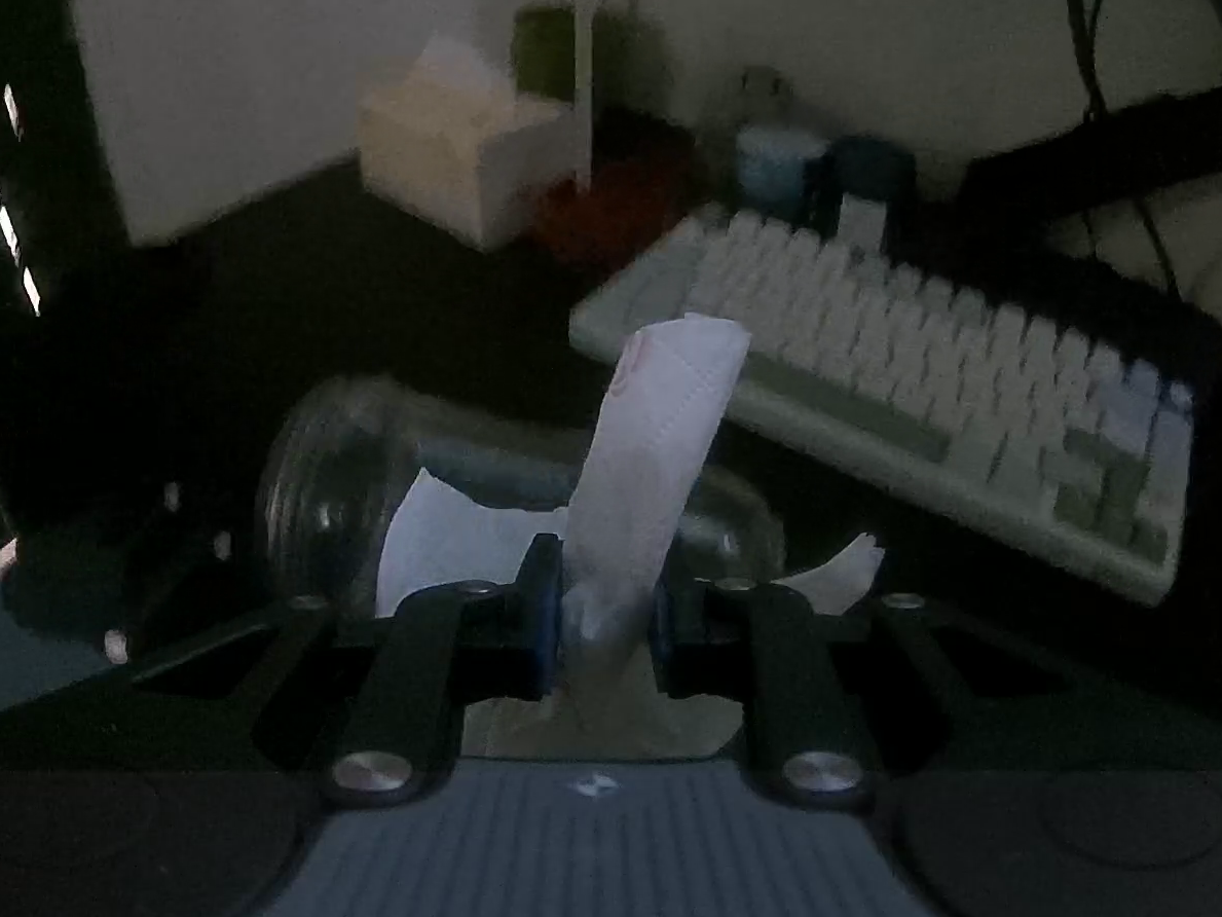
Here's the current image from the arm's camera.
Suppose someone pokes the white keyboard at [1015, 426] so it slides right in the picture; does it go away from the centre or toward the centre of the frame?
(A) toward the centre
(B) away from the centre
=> (B)
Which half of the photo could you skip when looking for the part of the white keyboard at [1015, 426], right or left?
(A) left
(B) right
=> (A)
